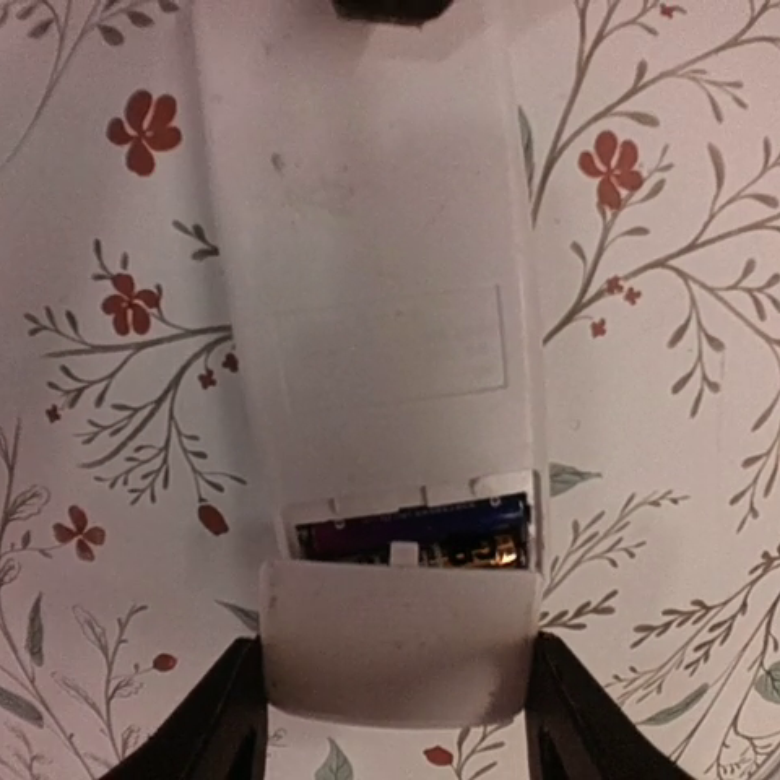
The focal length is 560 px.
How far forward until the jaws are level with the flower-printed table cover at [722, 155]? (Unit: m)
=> The flower-printed table cover at [722, 155] is 0.054 m ahead.
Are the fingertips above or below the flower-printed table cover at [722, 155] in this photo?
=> The fingertips appear below the flower-printed table cover at [722, 155] in the photo.
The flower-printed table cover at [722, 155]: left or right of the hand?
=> For the flower-printed table cover at [722, 155], it's right.
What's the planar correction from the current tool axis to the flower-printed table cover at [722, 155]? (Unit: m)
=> The in-plane displacement from the gripper axis to the flower-printed table cover at [722, 155] amounts to 0.074 m to the right and 0.090 m up.
